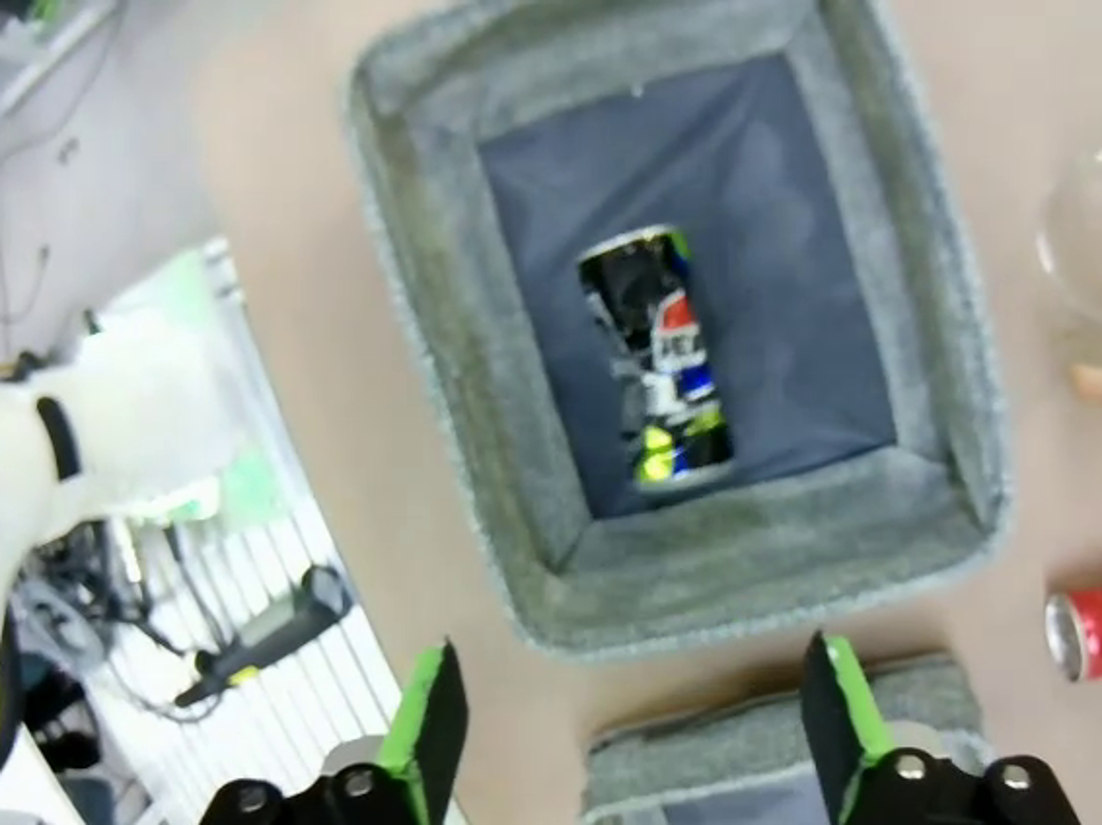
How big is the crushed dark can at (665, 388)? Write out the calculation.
True size ≈ 11.3 cm
Opposite edges: (626, 232), (690, 487)
Apparent size = √((690 − 626)² + (487 − 232)²) = 263 px
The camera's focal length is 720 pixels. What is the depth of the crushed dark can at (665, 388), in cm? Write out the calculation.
Distance from the camera = focal length × true size ÷ apparent size = 720 × 11.3 ÷ 263 = 30.9 cm
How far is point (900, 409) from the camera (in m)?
0.324
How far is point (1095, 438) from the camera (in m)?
0.315
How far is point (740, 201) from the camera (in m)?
0.318
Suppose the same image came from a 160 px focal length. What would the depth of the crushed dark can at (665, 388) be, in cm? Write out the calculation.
Distance from the camera = focal length × true size ÷ apparent size = 160 × 11.3 ÷ 263 = 6.9 cm
